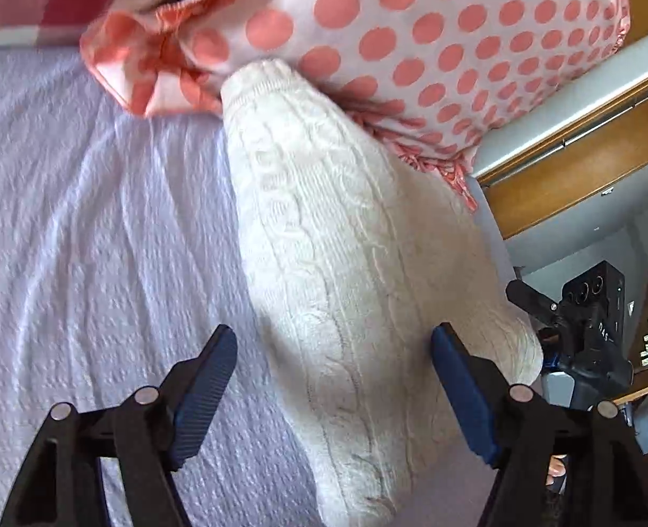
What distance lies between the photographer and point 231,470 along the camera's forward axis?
109 mm

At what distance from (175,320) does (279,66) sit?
15.2 cm

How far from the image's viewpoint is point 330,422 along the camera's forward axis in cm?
10.7

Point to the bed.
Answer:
[46, 230]

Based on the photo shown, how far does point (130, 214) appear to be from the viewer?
121mm

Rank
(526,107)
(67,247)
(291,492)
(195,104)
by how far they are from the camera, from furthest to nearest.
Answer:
(526,107) → (195,104) → (291,492) → (67,247)

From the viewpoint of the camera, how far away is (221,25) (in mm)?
149

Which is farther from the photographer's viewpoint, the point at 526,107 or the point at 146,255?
the point at 526,107

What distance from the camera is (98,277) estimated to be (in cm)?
10.4

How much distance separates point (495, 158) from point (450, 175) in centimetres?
30.6

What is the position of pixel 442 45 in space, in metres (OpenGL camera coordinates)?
(0.092, 0.169, -0.200)

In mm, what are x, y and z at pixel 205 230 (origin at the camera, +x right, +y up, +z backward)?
(-56, 15, -146)

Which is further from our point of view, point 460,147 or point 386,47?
point 460,147

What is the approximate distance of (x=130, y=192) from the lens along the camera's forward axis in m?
0.124

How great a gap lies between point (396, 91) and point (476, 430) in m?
0.244

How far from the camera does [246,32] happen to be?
6.08 inches

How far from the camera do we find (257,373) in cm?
13.7

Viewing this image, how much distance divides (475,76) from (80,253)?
1.067ft
